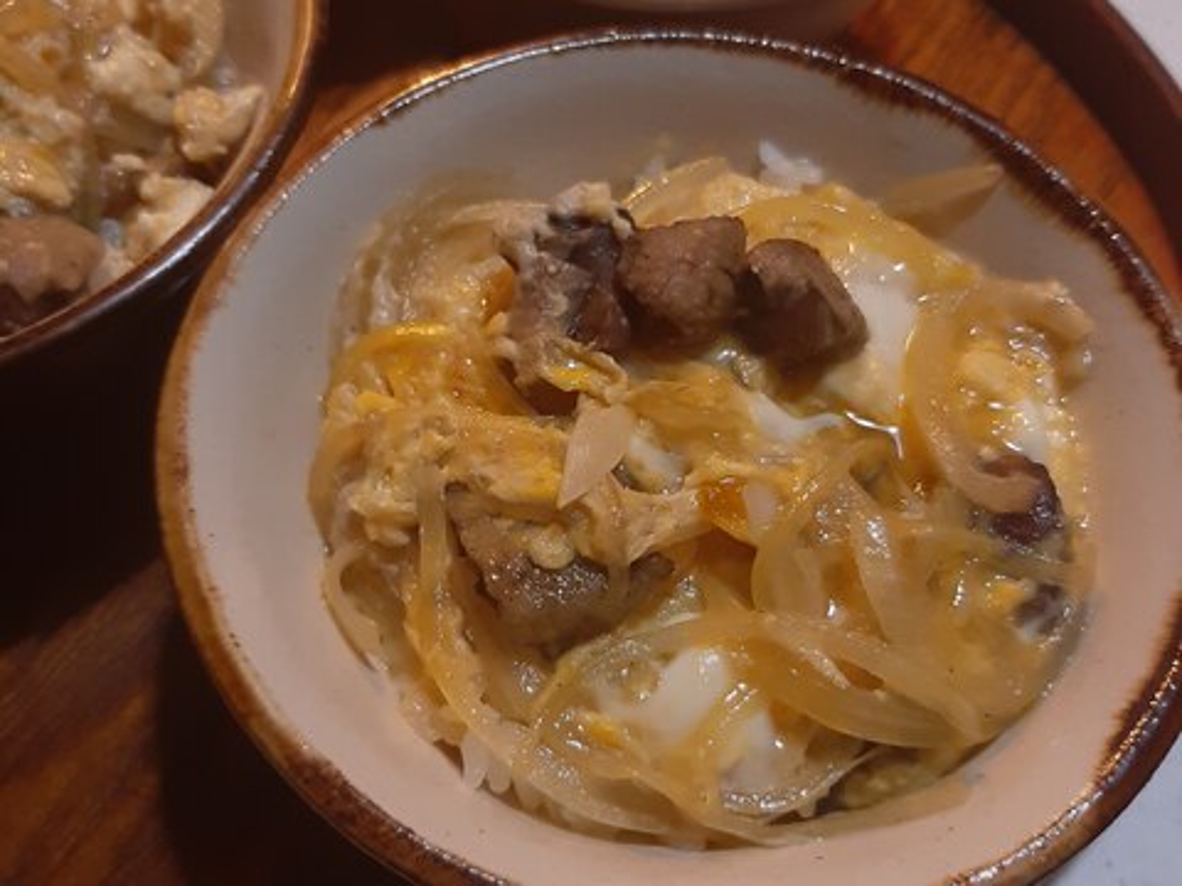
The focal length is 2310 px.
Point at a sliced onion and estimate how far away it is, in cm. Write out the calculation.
Position in the image: (946, 422)
Endpoints: (917, 321), (996, 513)
Apparent size = √((996 - 917)² + (513 - 321)²) = 208 px
Actual size ≈ 3.1 cm
Depth = focal length · actual size / apparent size = 2310 · 3.1 / 208 = 34.4 cm
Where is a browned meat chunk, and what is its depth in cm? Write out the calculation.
Position in the image: (540, 586)
Endpoints: (449, 515), (624, 616)
Apparent size = √((624 - 449)² + (616 - 515)²) = 202 px
Actual size ≈ 2.8 cm
Depth = focal length · actual size / apparent size = 2310 · 2.8 / 202 = 32.0 cm
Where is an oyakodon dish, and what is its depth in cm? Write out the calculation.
Position in the image: (703, 493)
Endpoints: (318, 456), (1087, 545)
Apparent size = √((1087 - 318)² + (545 - 456)²) = 774 px
Actual size ≈ 11.2 cm
Depth = focal length · actual size / apparent size = 2310 · 11.2 / 774 = 33.4 cm
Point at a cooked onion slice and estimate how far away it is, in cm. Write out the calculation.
Position in the image: (941, 195)
Endpoints: (885, 210), (1003, 175)
Apparent size = √((1003 - 885)² + (210 - 175)²) = 123 px
Actual size ≈ 2.0 cm
Depth = focal length · actual size / apparent size = 2310 · 2.0 / 123 = 37.6 cm
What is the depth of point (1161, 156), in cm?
41.0
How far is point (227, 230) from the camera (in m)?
0.356
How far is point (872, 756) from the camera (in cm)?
33.0
